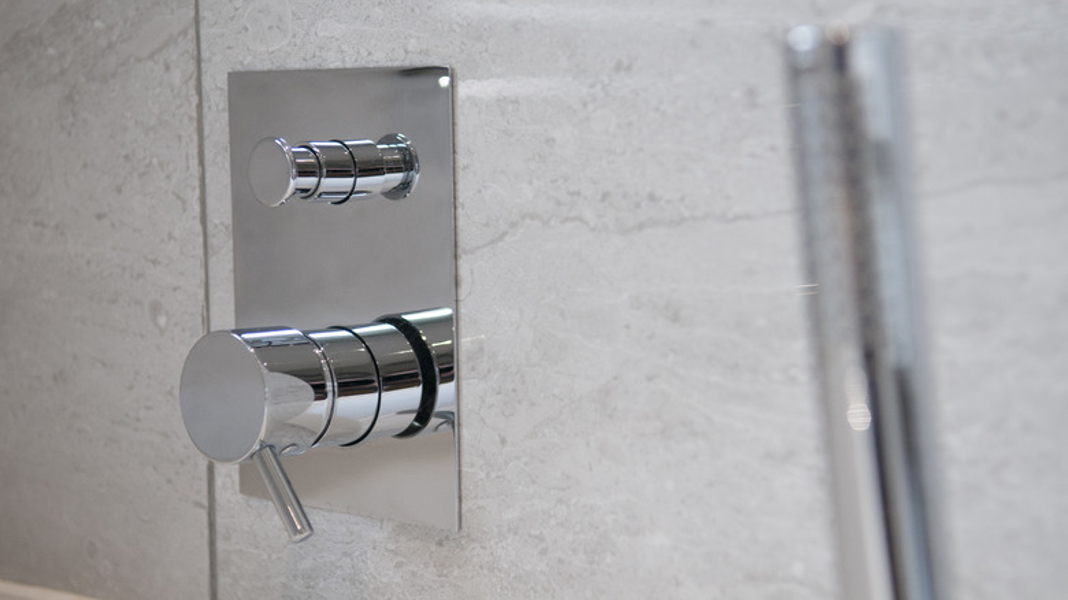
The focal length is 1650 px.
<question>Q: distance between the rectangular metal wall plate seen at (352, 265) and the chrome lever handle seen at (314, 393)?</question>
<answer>~81mm</answer>
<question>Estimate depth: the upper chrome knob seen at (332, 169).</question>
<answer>606mm, roughly.</answer>
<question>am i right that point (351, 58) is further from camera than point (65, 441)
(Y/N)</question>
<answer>N.</answer>
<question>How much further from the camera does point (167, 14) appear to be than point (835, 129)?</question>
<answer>About 373mm.</answer>
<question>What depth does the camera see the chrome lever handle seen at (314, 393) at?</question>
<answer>Close to 583mm.</answer>
